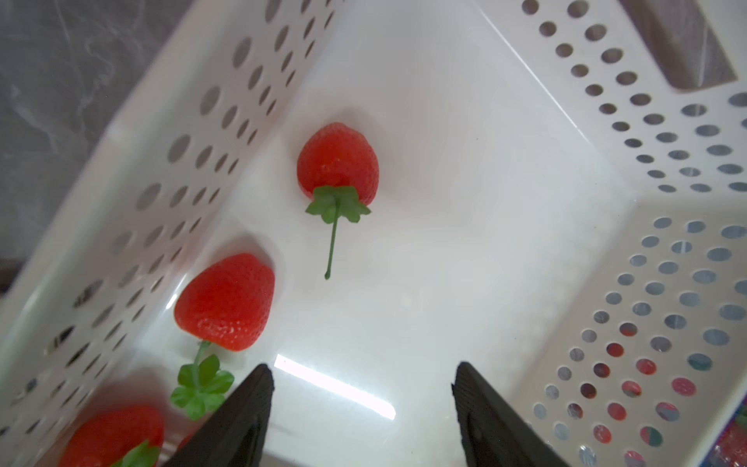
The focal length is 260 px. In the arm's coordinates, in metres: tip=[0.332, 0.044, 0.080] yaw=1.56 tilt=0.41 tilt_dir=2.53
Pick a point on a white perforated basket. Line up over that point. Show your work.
White perforated basket: at (667, 283)
Where the gripper would land: (341, 306)
Error right in the image ≈ 0.194 m
Error up in the image ≈ 0.010 m
Image right, in the arm's axes = (cos(yaw), sin(yaw)) = (cos(1.56), sin(1.56)) = (0.011, 1.000)
Image up, in the arm's axes = (-sin(yaw), cos(yaw)) = (-1.000, 0.011)
Move = error right · image right + error up · image up = 0.194 · (0.011, 1.000) + 0.010 · (-1.000, 0.011) = (-0.008, 0.194) m
New position = tip + move = (0.332, 0.044) + (-0.008, 0.194) = (0.324, 0.238) m
Length of the move = √((-0.008)² + 0.194²) = 0.194 m
Lined up before moving (within 0.02 m)? 0.194 ≥ 0.02, so no
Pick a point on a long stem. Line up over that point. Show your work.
Long stem: at (332, 241)
Where the gripper would land: (341, 306)
Error right in the image ≈ -0.004 m
Error up in the image ≈ 0.038 m
Image right, in the arm's axes = (cos(yaw), sin(yaw)) = (cos(1.56), sin(1.56)) = (0.011, 1.000)
Image up, in the arm's axes = (-sin(yaw), cos(yaw)) = (-1.000, 0.011)
Move = error right · image right + error up · image up = -0.004 · (0.011, 1.000) + 0.038 · (-1.000, 0.011) = (-0.038, -0.004) m
New position = tip + move = (0.332, 0.044) + (-0.038, -0.004) = (0.294, 0.040) m
Length of the move = √((-0.038)² + (-0.004)²) = 0.038 m
Lined up before moving (within 0.02 m)? 0.038 ≥ 0.02, so no
